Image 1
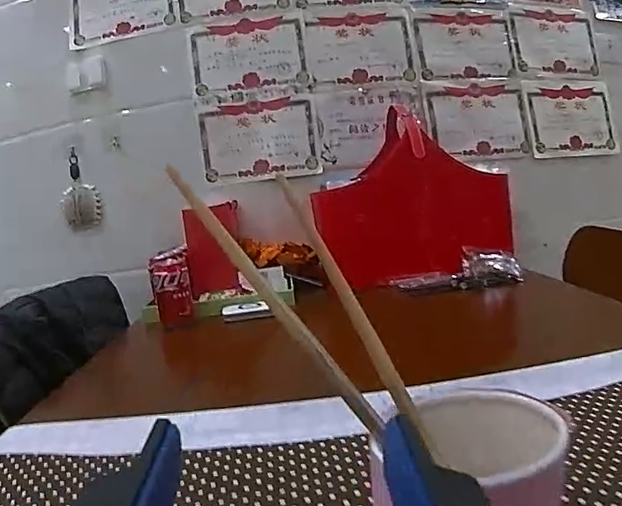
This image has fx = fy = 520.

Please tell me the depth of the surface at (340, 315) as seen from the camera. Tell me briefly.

764 millimeters, roughly.

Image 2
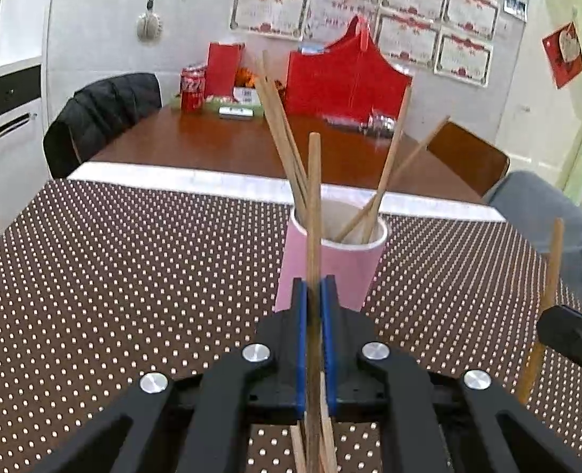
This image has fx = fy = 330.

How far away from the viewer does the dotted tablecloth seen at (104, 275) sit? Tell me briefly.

Maybe 277 millimeters.

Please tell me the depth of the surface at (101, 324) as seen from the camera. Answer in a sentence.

It's about 233 millimeters away.

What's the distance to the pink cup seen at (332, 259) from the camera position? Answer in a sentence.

The camera is 221 millimeters from the pink cup seen at (332, 259).

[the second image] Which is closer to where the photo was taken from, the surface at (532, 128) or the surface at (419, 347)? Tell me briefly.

Closer: the surface at (419, 347)

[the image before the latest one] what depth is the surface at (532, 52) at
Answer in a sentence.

It's roughly 1086 millimeters from the lens.

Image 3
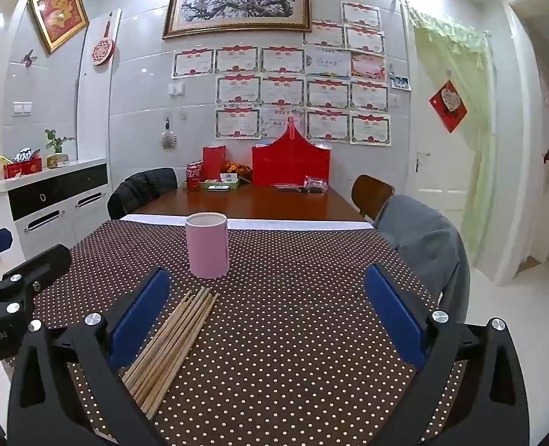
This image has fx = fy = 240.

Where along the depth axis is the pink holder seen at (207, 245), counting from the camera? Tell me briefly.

Somewhere near 380 millimeters.

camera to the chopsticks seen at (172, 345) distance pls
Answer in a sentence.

The camera is 245 millimeters from the chopsticks seen at (172, 345).

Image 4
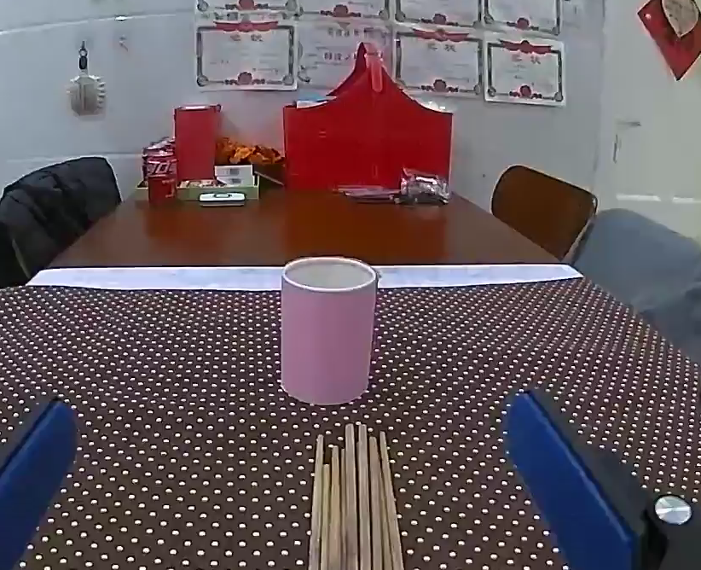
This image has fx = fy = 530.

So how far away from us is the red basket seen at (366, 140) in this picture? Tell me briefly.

About 1150 millimeters.

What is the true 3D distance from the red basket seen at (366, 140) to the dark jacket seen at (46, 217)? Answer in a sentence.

It comes to 698 millimeters.

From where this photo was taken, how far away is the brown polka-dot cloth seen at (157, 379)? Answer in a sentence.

It's 429 millimeters away.

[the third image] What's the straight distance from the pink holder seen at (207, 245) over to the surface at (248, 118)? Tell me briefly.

Roughly 1008 millimeters.

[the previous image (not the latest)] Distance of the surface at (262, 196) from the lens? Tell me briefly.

928 millimeters or so.

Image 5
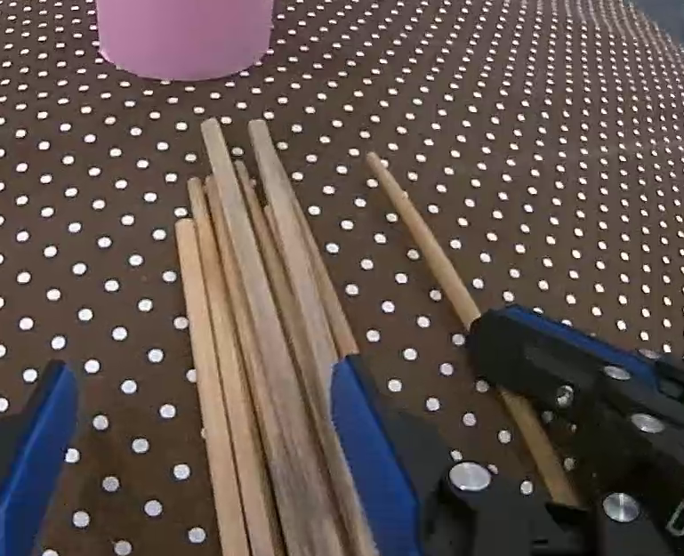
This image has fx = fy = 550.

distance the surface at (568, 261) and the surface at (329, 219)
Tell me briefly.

Roughly 86 millimeters in a straight line.

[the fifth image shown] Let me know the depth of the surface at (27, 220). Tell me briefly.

Roughly 139 millimeters.

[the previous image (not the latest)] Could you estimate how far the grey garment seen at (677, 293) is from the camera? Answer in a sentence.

The camera is 590 millimeters from the grey garment seen at (677, 293).

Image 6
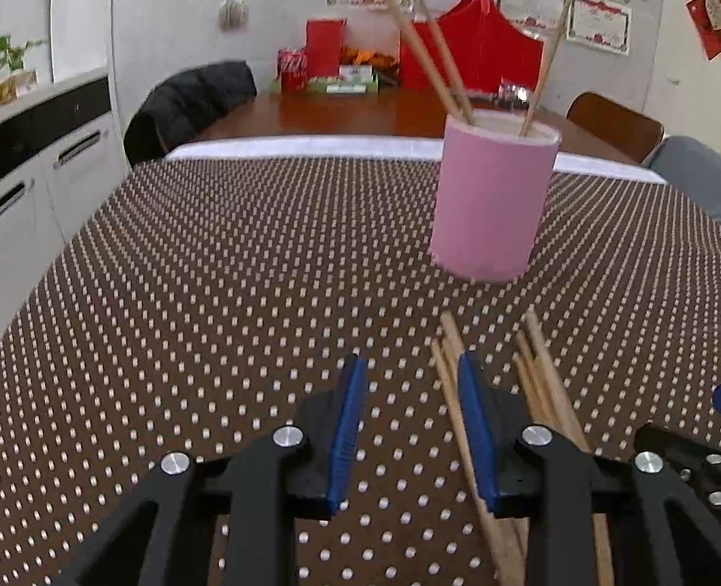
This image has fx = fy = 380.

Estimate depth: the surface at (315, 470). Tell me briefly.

Estimated at 72 millimeters.

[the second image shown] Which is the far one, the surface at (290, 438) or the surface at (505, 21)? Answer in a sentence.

The more distant is the surface at (505, 21).

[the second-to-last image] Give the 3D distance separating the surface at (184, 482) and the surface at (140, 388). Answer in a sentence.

My estimate is 26 millimeters.

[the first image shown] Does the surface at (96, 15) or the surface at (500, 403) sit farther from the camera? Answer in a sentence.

That would be the surface at (96, 15).

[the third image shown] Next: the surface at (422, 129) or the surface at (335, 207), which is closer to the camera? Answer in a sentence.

The surface at (335, 207) is the nearer one.

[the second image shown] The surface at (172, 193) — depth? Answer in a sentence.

The camera is 425 millimeters from the surface at (172, 193).

